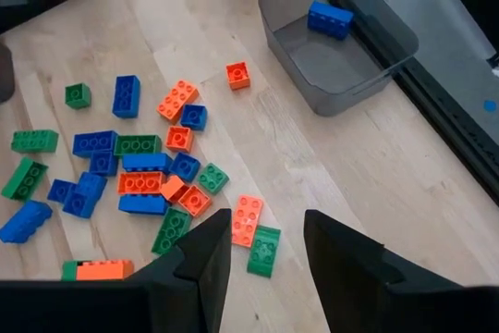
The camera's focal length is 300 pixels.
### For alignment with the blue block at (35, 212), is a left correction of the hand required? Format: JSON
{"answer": true}

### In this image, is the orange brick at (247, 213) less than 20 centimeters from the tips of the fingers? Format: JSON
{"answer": false}

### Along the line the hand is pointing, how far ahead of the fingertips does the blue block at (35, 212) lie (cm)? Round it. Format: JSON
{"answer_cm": 28}

